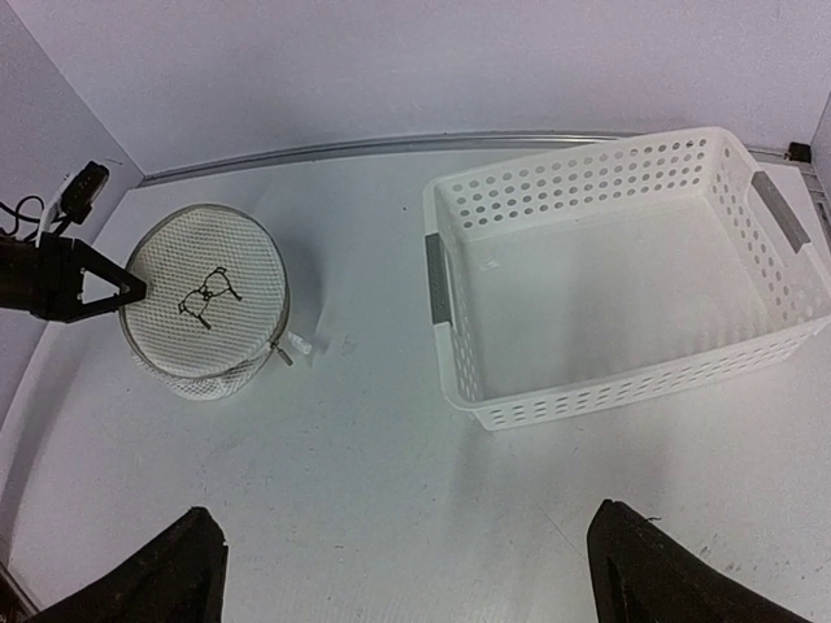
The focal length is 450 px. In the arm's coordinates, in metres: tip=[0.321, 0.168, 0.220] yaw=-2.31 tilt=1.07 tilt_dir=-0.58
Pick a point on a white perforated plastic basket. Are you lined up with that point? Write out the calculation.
White perforated plastic basket: at (613, 273)
Where the gripper would land, going straight down: (500, 560)
Error right in the image ≈ 0.125 m
Error up in the image ≈ 0.222 m
Image right, in the arm's axes = (cos(yaw), sin(yaw)) = (cos(-2.31), sin(-2.31)) = (-0.674, -0.739)
Image up, in the arm's axes = (-sin(yaw), cos(yaw)) = (0.739, -0.674)
Move = error right × image right + error up × image up = 0.125 × (-0.674, -0.739) + 0.222 × (0.739, -0.674) = (0.080, -0.242) m
Target = tip + move = (0.321, 0.168) + (0.080, -0.242) = (0.401, -0.074) m
Distance to move = √(0.080² + (-0.242)²) = 0.255 m
Lined up (within 0.02 m)? 0.255 ≥ 0.02, so no
